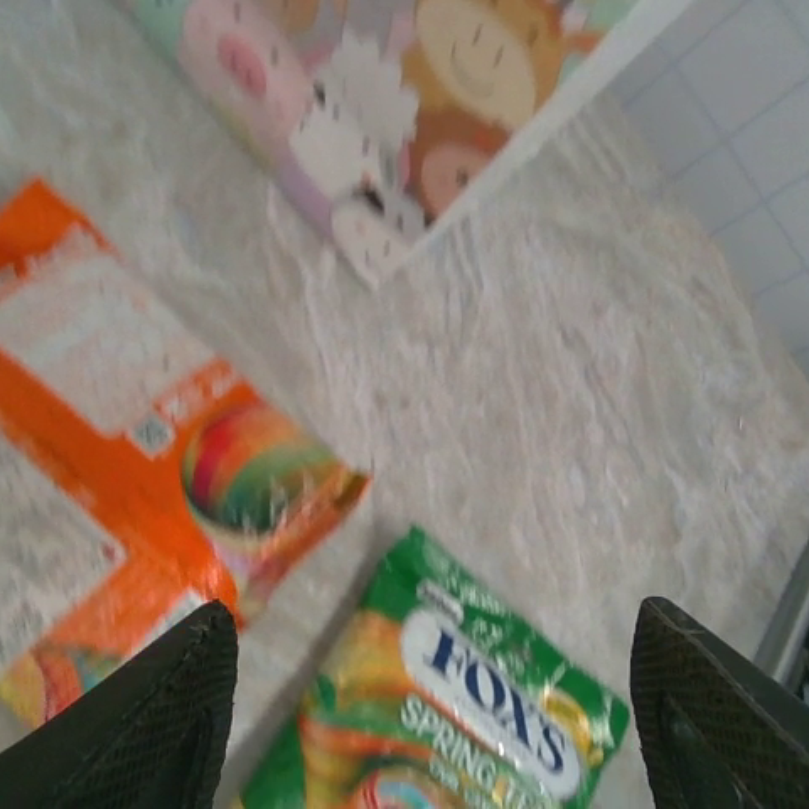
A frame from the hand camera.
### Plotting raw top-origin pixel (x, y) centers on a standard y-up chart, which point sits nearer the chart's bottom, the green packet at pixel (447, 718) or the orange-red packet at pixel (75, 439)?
The orange-red packet.

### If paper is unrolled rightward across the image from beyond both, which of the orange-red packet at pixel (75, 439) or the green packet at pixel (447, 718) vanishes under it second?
The green packet.

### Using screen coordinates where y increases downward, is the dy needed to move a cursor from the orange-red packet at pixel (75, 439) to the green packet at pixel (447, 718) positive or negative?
Positive.

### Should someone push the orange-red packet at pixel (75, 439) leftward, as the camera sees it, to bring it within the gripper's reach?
No.

